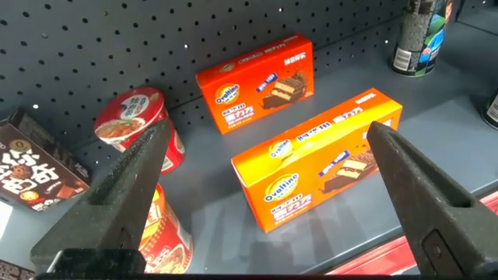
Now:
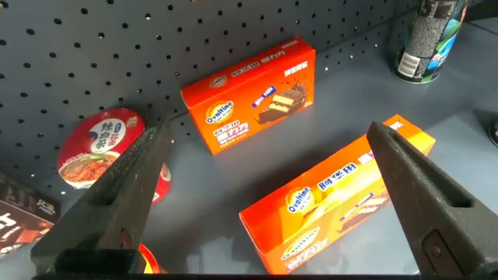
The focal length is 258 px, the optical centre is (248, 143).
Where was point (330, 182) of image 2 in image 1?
[307, 135]
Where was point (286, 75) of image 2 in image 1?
[286, 64]
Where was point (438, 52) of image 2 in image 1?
[427, 46]
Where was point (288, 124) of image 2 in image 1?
[290, 112]
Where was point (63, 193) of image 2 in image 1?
[96, 162]
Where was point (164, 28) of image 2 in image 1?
[184, 22]
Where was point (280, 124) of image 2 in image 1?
[283, 110]
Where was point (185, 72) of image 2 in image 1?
[200, 60]
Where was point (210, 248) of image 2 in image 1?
[210, 208]
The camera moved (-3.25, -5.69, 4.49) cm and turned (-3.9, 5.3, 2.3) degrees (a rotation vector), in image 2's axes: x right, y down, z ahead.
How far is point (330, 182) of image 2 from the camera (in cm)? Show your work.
In image 1: (307, 135)
Lens distortion: small
With the camera's turn undone = (307, 135) rotated by (3.9, -5.3, -2.3) degrees = (282, 116)
Parallax in y = 116 - 182 = -66 px
Pixels from centre = 116 - 143 = -27 px
Depth = (focal length × move down - pixels from centre × move ahead) / parallax = (258 × (-5.69) - (-27) × 4.49) / (-66) = (-1468.02 - (-121.23)) / (-66) = -1346.79 / (-66) = 20.4 cm
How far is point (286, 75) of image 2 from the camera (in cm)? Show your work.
In image 1: (286, 64)
Lens distortion: small
With the camera's turn undone = (286, 64) rotated by (3.9, -5.3, -2.3) degrees = (259, 44)
Parallax in y = 44 - 75 = -31 px
Pixels from centre = 44 - 143 = -99 px
Depth = (focal length × move down - pixels from centre × move ahead) / parallax = (258 × (-5.69) - (-99) × 4.49) / (-31) = (-1468.02 - (-444.51)) / (-31) = -1023.51 / (-31) = 33.0 cm
